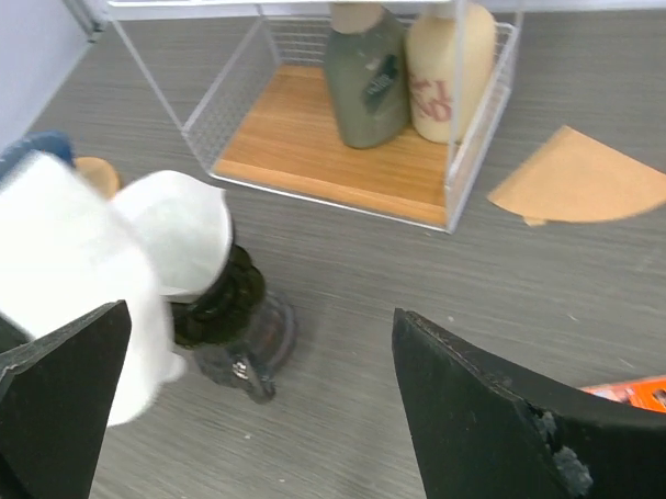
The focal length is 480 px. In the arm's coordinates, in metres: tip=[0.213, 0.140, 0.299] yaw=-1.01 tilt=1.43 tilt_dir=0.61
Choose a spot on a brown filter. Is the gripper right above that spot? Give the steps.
Brown filter: at (579, 183)
Spot straight below the gripper: (381, 460)
Offset right in the image: about 0.212 m
Offset up in the image: about 0.232 m
Image right, in the arm's axes = (cos(yaw), sin(yaw)) = (cos(-1.01), sin(-1.01)) = (0.532, -0.847)
Image up, in the arm's axes = (-sin(yaw), cos(yaw)) = (0.847, 0.532)
Move = offset right * image right + offset up * image up = 0.212 * (0.532, -0.847) + 0.232 * (0.847, 0.532) = (0.309, -0.056) m
New position = tip + move = (0.213, 0.140) + (0.309, -0.056) = (0.522, 0.084) m
Length of the move = sqrt(0.309^2 + (-0.056)^2) = 0.314 m
Lined up (within 0.02 m)? 0.314 >= 0.02, so no
